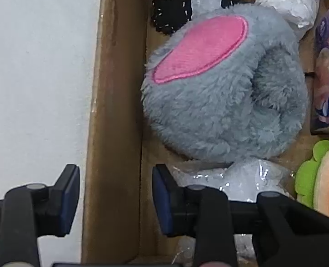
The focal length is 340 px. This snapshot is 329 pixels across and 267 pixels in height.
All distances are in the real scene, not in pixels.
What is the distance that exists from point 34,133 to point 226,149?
0.502 ft

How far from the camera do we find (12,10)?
0.280 meters

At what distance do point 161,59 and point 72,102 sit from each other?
10.5 centimetres

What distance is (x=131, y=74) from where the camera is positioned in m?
0.175

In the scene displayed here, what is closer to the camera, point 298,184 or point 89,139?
point 89,139

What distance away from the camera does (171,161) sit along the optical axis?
0.199m

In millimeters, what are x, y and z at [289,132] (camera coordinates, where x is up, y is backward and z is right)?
(-1, -168, 65)

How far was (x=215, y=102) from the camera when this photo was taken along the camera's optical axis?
143 millimetres

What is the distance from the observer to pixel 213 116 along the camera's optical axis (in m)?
0.146

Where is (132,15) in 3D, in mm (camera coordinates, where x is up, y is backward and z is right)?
(67, -183, -17)

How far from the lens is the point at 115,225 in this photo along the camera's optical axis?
137 mm

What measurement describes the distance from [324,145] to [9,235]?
0.528ft

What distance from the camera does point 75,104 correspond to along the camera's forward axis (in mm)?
243

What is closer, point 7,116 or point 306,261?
point 306,261

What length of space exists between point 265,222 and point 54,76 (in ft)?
0.695

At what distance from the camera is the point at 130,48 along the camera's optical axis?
0.173 metres
